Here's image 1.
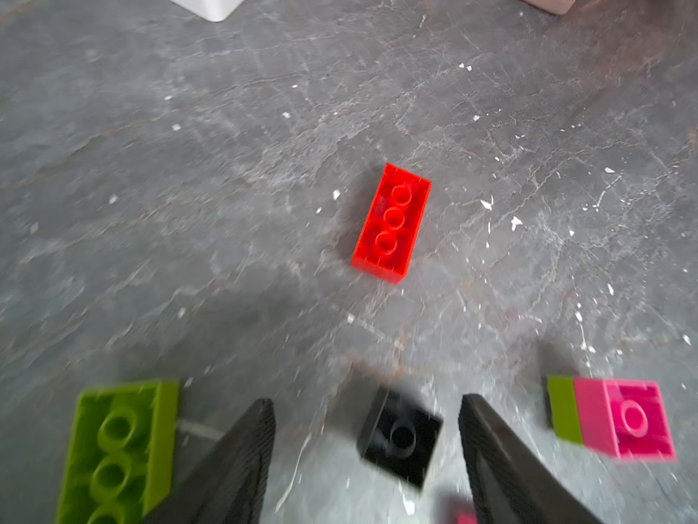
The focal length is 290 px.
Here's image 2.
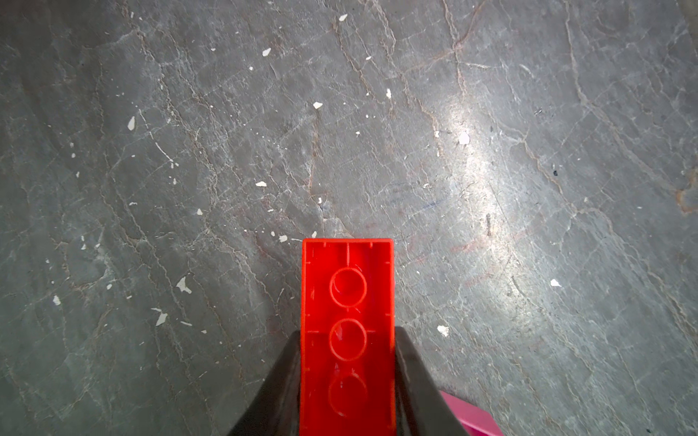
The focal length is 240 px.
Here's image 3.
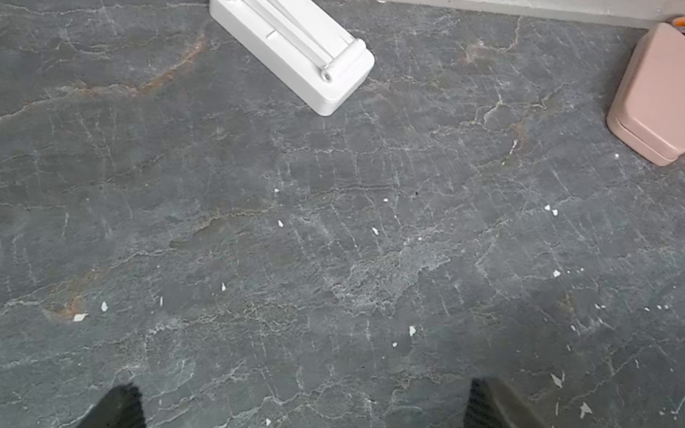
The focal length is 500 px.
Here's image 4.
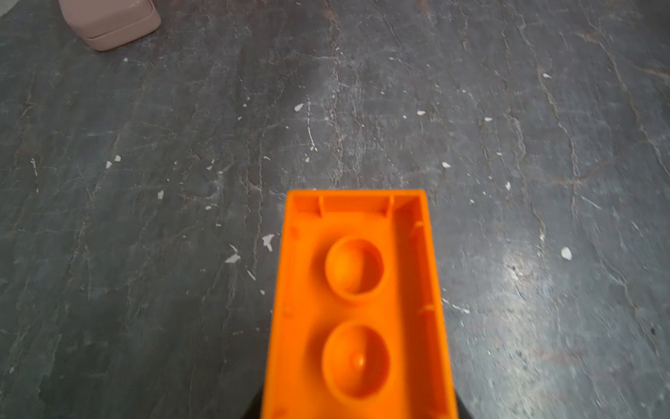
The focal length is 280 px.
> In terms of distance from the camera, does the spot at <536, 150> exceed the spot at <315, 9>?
Nope
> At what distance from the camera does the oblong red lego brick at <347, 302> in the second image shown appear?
8.1 cm
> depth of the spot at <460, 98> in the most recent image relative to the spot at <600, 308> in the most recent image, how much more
6.9 cm
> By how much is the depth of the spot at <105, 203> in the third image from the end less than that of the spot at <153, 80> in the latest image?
9.4 cm
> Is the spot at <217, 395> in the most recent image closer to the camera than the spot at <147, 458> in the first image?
Nope
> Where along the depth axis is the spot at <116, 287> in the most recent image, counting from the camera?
19.2 cm
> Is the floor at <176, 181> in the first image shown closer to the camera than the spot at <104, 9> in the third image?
Yep
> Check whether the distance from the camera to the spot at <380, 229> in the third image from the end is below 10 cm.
Nope
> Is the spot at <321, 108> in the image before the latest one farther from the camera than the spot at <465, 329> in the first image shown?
Yep
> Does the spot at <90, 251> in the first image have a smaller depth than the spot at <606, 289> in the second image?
Nope
